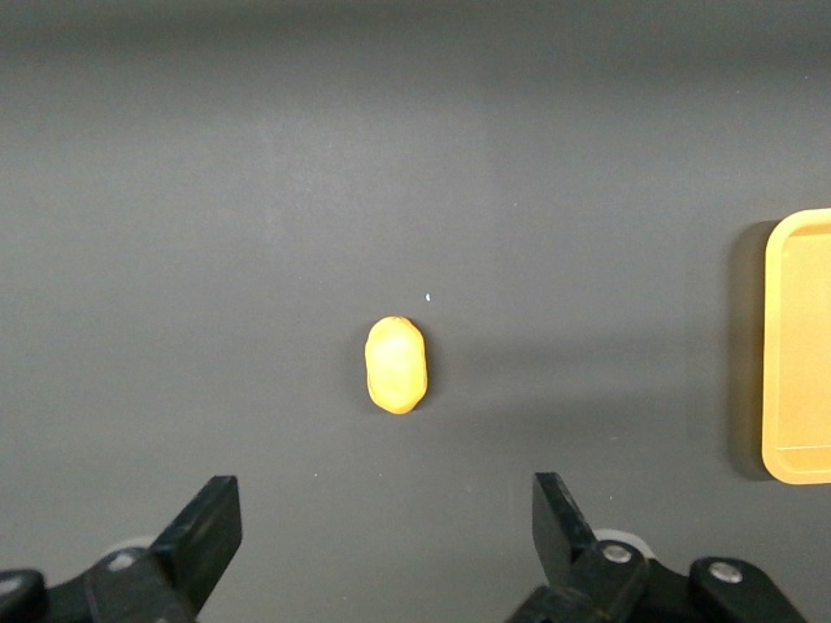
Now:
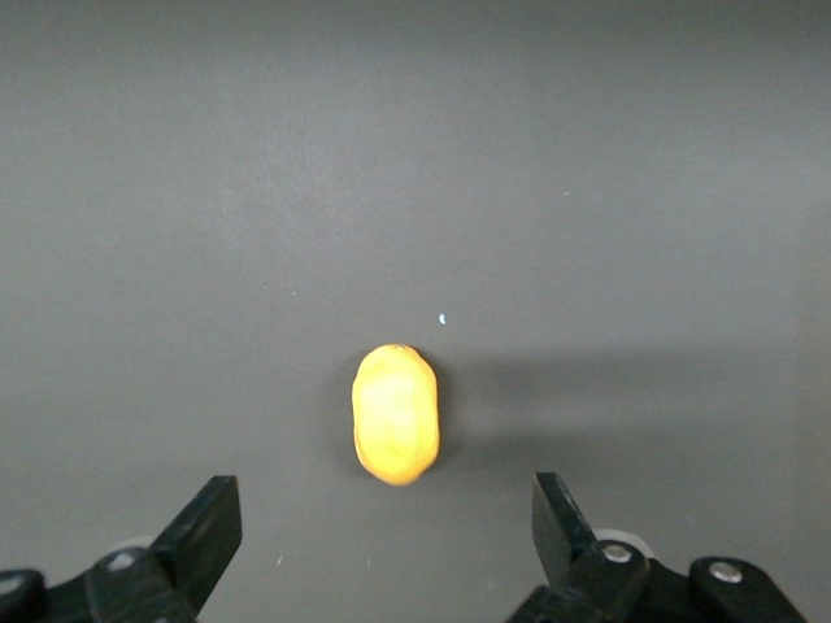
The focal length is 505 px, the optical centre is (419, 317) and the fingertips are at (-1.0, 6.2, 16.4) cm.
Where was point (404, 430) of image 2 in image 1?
[402, 375]
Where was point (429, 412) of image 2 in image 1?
[419, 362]
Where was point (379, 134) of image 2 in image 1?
[379, 164]
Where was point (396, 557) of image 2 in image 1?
[400, 470]
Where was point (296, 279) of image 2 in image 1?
[322, 271]
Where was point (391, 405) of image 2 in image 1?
[392, 358]
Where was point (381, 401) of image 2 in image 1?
[385, 357]
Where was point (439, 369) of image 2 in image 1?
[426, 333]
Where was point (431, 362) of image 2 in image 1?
[421, 329]
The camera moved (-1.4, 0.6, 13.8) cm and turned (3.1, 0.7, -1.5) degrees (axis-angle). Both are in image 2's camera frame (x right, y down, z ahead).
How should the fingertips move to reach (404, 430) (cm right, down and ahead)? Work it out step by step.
Match in image 1: (402, 375)
Lens distortion: small
With the camera's turn undone = (402, 375) rotated by (-3.1, -0.7, 1.5) degrees = (394, 402)
Shift in y = 402 - 430 = -28 px
Pixels from centre = 402 - 317 = 85 px
Depth = (focal length · move down - pixels from centre · move ahead) / shift = (505 · 0.6 - 85 · 13.8) / (-28) = (303 - 1173) / (-28) = -870 / (-28) = 31.1 cm
Right of the camera = (x - centre x) · depth / focal length = (404 - 419) · 31.1 / 505 = -0.9 cm
Down from the camera = (y - centre y) · depth / focal length = (430 - 317) · 31.1 / 505 = 7.0 cm
From the fingertips = (right, down, depth) - fingertips = (-0.9, 7.0, 31.1) - (-1.0, 6.2, 16.4) = (0.1, 0.8, 14.7) cm
Between the fingers? no
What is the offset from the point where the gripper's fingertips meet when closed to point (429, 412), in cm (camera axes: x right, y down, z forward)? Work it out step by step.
Match in image 1: (419, 362)
Lens distortion: small
With the camera's turn undone = (419, 362) rotated by (-3.1, -0.7, 1.5) degrees = (411, 390)
Shift in y = 390 - 412 = -22 px
Pixels from centre = 390 - 317 = 73 px
Depth = (focal length · move down - pixels from centre · move ahead) / shift = (505 · 0.6 - 73 · 13.8) / (-22) = (303 - 1007.4) / (-22) = -704.4 / (-22) = 32.0 cm
Right of the camera = (x - centre x) · depth / focal length = (429 - 419) · 32.0 / 505 = 0.6 cm
Down from the camera = (y - centre y) · depth / focal length = (412 - 317) · 32.0 / 505 = 6.0 cm
From the fingertips = (right, down, depth) - fingertips = (0.6, 6.0, 32.0) - (-1.0, 6.2, 16.4) = (1.6, -0.2, 15.6) cm
Between the fingers? no
